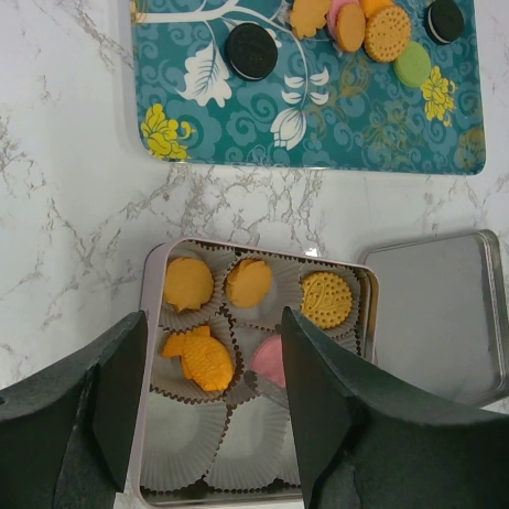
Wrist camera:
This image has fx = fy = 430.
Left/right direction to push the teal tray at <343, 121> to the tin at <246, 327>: left.
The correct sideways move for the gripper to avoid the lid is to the left.
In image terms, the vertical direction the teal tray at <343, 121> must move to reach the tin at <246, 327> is down.
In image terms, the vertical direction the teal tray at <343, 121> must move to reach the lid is down.
